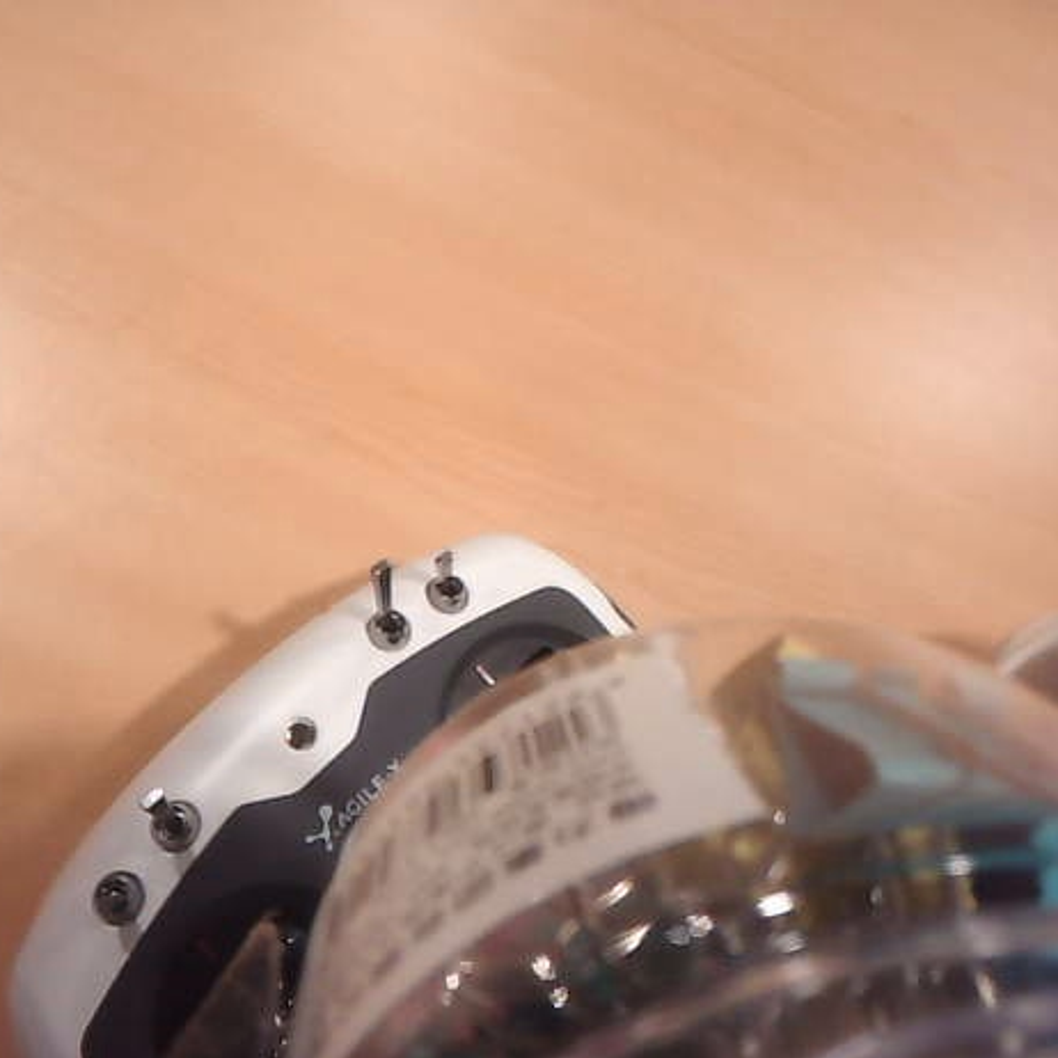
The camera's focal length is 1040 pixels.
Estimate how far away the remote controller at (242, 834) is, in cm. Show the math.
Actual span ≈ 15.6 cm
Edge pixels: (21, 1044), (544, 550)
Span in pixels = sqrt((544 - 21)^2 + (1044 - 550)^2) = 719 px
Depth = focal length * actual span / span in pixels = 1040 * 15.6 / 719 = 22.6 cm
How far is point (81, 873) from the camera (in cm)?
21.6
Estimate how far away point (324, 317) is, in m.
0.329
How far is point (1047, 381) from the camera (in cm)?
37.9
